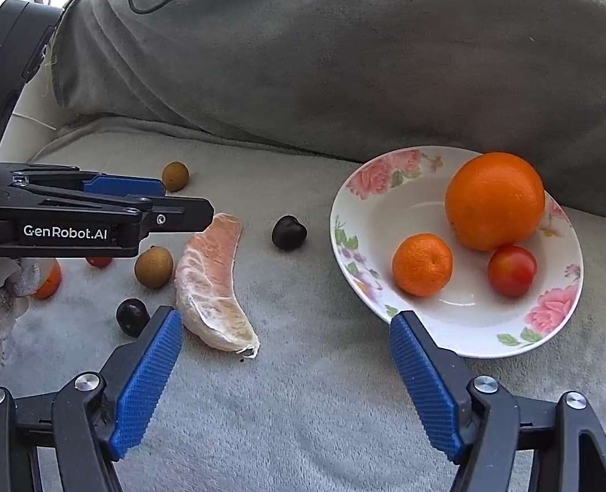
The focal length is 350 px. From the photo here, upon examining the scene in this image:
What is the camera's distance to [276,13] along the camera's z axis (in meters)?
0.214

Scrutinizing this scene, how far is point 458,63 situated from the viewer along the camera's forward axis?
20.6 cm

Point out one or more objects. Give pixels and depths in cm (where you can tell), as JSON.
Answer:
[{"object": "mandarin", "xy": [422, 264], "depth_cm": 18.7}, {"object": "peeled pink pomelo segment", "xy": [208, 291], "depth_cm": 20.4}, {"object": "small red fruit", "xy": [99, 261]}, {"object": "small orange fruit", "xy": [49, 279]}, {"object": "flowered plate", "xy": [371, 229], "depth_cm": 22.9}, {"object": "cherry tomato", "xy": [512, 271], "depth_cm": 18.2}]

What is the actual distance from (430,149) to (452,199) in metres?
0.071

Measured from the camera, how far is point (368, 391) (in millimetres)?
172

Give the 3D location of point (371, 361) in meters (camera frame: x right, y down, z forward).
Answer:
(0.039, 0.065, 0.184)

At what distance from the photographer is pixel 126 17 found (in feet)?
0.857

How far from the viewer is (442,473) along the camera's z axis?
0.445 ft

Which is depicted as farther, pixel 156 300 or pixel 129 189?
pixel 156 300

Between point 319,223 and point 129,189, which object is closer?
point 129,189

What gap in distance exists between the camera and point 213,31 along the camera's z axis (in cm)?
23.8

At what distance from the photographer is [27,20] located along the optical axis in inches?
3.04

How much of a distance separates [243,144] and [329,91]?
0.392 feet

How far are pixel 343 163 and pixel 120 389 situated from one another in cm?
27.0

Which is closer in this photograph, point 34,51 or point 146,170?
point 34,51

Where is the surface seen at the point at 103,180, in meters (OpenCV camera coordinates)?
(-0.124, -0.040, 0.187)

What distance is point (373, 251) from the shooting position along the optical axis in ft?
0.713

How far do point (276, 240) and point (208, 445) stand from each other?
5.58 inches
